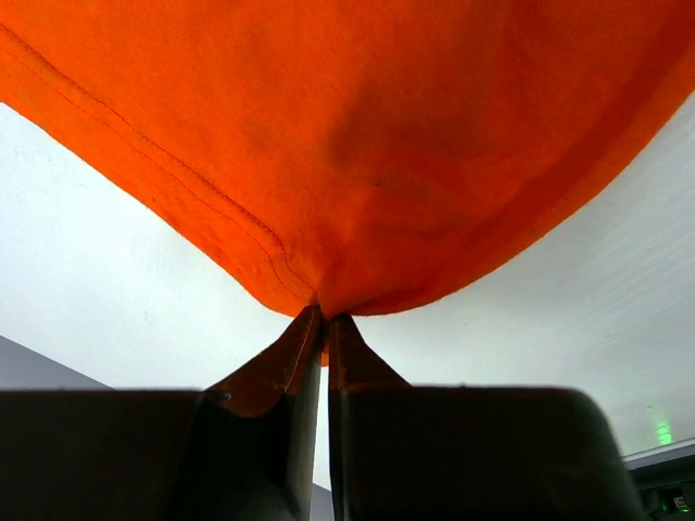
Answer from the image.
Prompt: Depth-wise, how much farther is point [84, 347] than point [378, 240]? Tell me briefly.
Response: Close to 6.1 inches.

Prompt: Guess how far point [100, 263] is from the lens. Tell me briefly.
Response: It's roughly 8.2 inches from the lens.

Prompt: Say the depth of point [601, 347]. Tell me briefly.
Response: Point [601, 347] sits about 6.0 inches away.

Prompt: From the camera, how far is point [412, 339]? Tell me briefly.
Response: Its depth is about 7.1 inches.

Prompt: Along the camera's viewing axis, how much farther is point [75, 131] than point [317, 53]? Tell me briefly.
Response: Roughly 1.7 inches farther from the camera.

